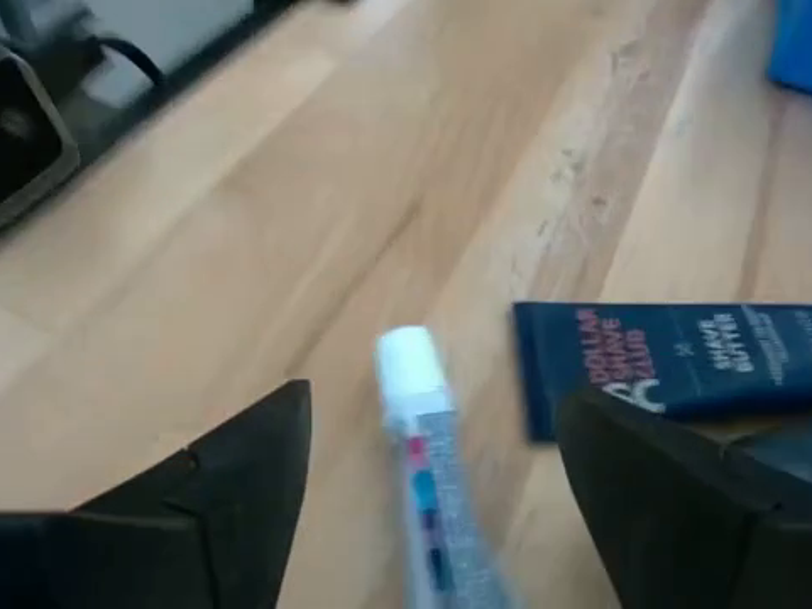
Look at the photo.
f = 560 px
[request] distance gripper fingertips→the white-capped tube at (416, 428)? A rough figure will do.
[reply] Approx. 2 cm.
